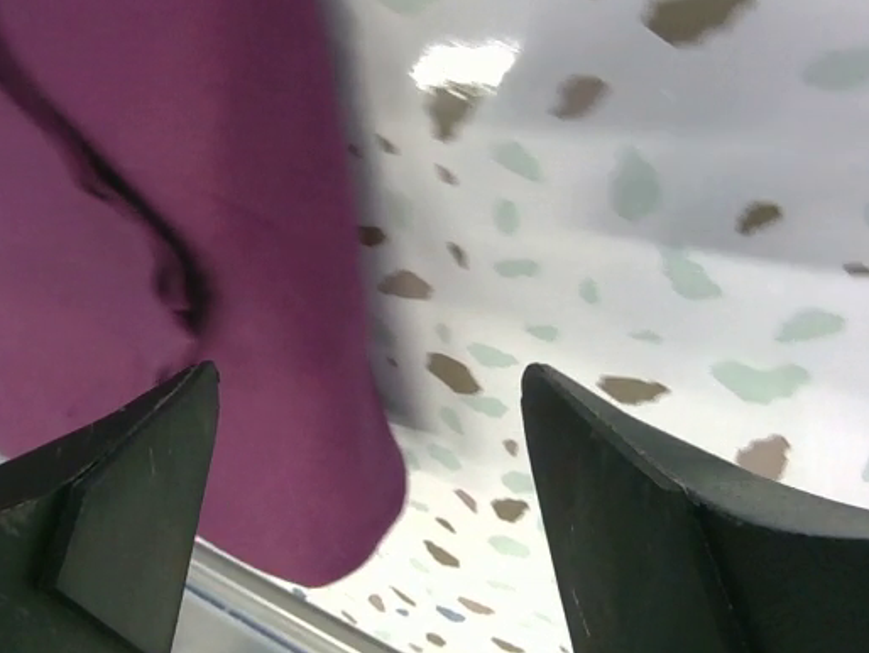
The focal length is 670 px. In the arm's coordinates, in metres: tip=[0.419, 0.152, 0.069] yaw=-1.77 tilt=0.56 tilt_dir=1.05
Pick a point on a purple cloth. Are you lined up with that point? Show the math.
Purple cloth: at (153, 0)
Spot straight below the gripper: (482, 237)
Error right in the picture ≈ -0.073 m
Error up in the picture ≈ 0.063 m
Picture right, in the arm's axes = (cos(yaw), sin(yaw)) = (cos(-1.77), sin(-1.77)) = (-0.198, -0.980)
Picture up, in the arm's axes = (-sin(yaw), cos(yaw)) = (0.980, -0.198)
Move = error right * picture right + error up * picture up = -0.073 * (-0.198, -0.980) + 0.063 * (0.980, -0.198) = (0.076, 0.059) m
Goal = tip + move = (0.419, 0.152) + (0.076, 0.059) = (0.495, 0.211) m
Distance to move = sqrt(0.076^2 + 0.059^2) = 0.096 m
Lined up (within 0.02 m)? 0.096 >= 0.02, so no
